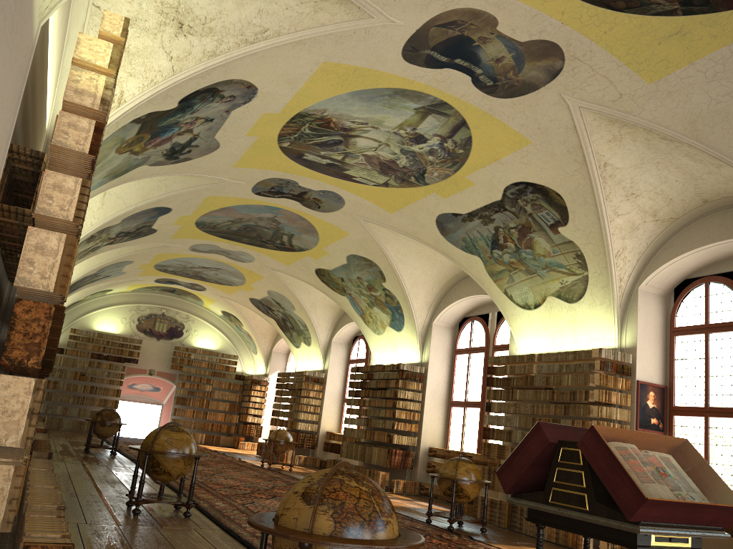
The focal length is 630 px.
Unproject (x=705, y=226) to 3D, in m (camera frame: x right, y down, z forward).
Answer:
(6.48, -1.17, 12.13)

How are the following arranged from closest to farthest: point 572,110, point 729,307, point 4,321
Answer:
point 4,321, point 572,110, point 729,307

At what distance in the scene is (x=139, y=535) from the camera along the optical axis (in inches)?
326

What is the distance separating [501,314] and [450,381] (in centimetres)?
299

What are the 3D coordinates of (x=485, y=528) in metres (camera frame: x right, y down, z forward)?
(2.36, 4.78, 12.54)

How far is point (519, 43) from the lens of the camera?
30.8 feet

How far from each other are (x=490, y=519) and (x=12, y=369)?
11.0m

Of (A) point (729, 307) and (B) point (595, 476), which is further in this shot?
(A) point (729, 307)

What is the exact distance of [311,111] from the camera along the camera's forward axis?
1182 centimetres

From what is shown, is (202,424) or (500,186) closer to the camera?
(500,186)

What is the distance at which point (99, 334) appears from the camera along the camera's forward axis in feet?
103

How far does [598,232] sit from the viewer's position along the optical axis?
1270cm

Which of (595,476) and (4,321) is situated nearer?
(595,476)

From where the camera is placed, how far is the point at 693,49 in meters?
8.64

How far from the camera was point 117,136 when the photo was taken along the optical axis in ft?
32.0

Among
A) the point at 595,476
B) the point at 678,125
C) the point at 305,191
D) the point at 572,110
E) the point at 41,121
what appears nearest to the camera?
the point at 595,476

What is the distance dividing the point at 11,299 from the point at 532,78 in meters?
8.30

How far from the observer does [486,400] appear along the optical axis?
18.4 meters

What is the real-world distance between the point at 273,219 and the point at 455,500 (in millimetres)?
10024

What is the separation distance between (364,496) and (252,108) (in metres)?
8.58

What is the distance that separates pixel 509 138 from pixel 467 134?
0.79 m

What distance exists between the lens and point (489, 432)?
15.1 m

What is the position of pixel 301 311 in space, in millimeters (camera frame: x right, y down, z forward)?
(-2752, 1016, 26667)
